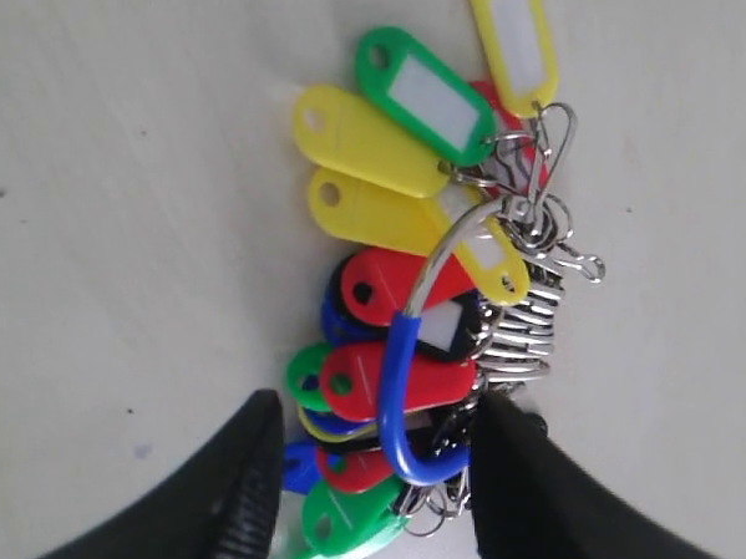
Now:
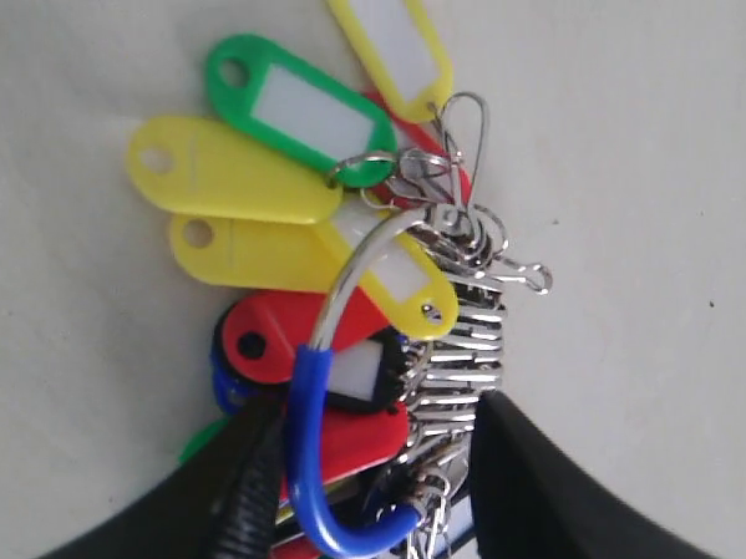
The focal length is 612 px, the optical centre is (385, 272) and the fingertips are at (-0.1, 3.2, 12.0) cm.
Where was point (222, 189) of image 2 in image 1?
[359, 153]
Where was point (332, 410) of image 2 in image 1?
[418, 353]
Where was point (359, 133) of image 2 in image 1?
[467, 122]
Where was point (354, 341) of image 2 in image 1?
[448, 296]
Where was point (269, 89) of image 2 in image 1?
[404, 74]
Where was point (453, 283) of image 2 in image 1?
[525, 261]
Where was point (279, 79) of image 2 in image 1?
[412, 66]
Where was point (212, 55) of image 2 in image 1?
[363, 39]
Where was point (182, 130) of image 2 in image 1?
[333, 99]
